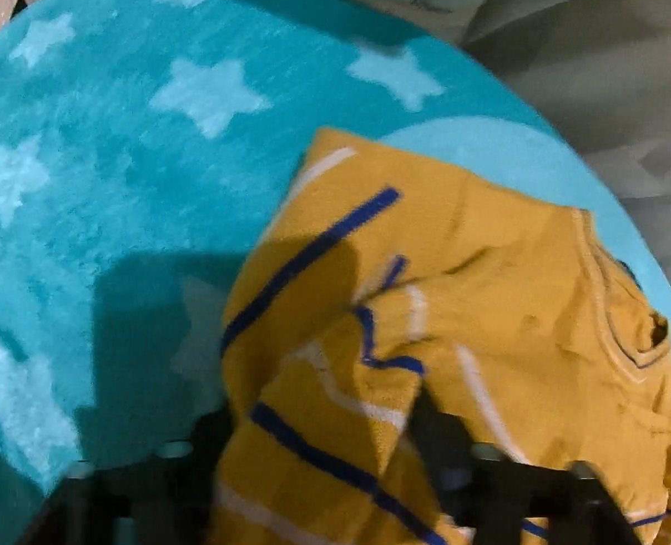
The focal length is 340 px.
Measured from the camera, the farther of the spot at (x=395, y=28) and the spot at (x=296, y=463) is the spot at (x=395, y=28).
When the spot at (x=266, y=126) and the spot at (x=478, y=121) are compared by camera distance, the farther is the spot at (x=478, y=121).
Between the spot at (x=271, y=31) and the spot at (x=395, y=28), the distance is 3.2 inches.
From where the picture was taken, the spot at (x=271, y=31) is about 6.2 inches away.
